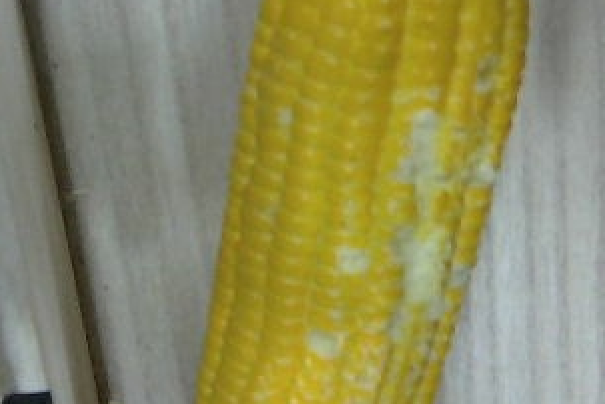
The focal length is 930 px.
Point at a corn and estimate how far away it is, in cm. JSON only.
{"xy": [388, 37], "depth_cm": 15.4}
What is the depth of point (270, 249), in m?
0.160
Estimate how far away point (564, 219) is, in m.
0.211
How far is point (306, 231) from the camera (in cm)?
15.8
